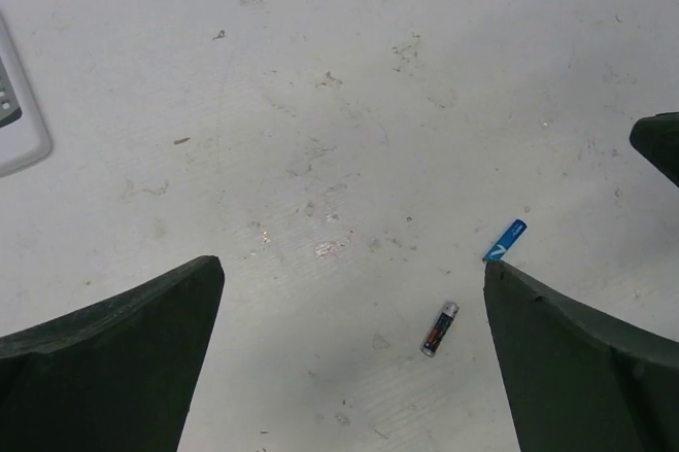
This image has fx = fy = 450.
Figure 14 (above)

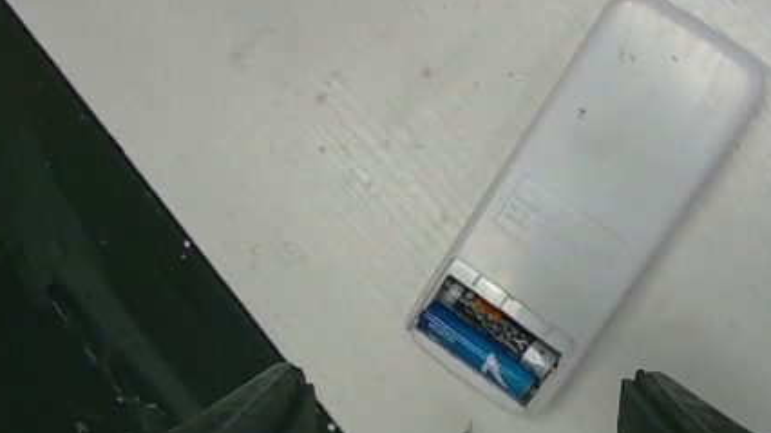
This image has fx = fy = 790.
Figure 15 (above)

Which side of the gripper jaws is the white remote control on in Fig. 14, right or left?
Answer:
left
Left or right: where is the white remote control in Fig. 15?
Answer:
right
